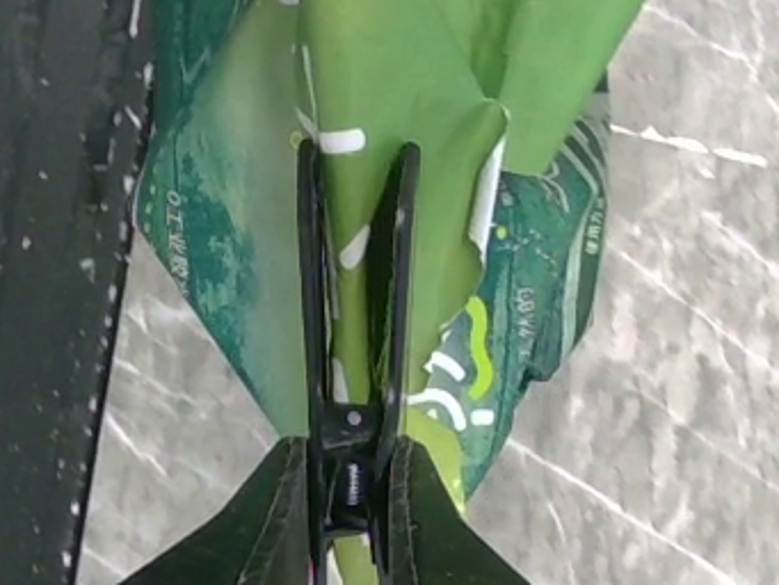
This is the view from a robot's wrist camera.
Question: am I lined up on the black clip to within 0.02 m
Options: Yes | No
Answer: Yes

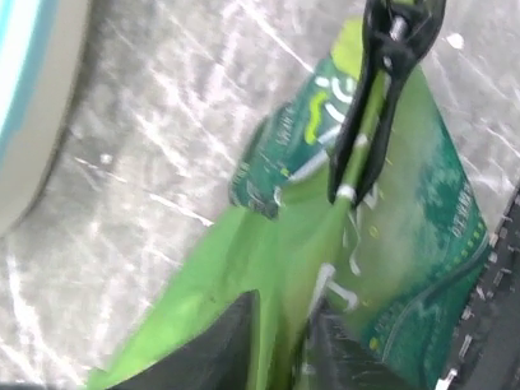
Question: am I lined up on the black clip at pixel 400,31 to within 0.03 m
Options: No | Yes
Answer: No

